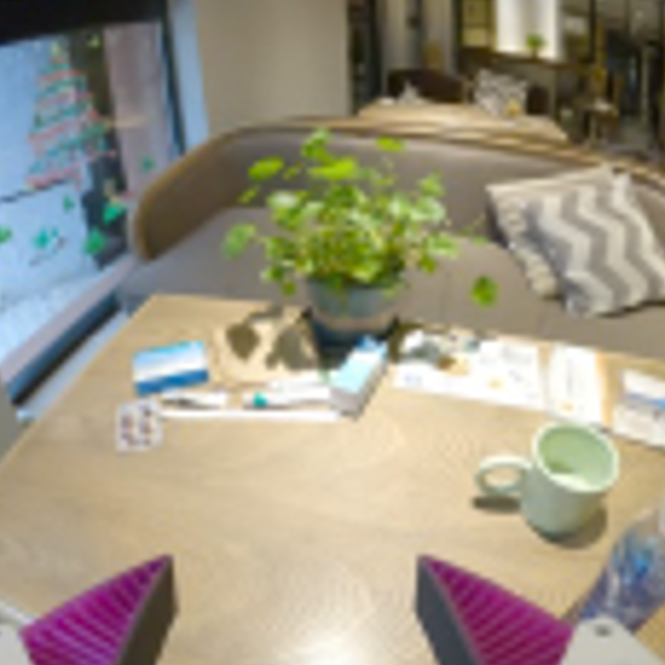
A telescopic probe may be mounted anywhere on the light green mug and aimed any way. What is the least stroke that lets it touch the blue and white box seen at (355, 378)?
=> 16.6 cm
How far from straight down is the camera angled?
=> 56 deg
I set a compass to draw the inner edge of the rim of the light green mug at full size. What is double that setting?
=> 9.2 cm
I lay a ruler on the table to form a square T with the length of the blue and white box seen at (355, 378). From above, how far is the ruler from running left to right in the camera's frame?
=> 24 deg
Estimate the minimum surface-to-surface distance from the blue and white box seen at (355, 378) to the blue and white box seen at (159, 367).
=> 17.9 cm
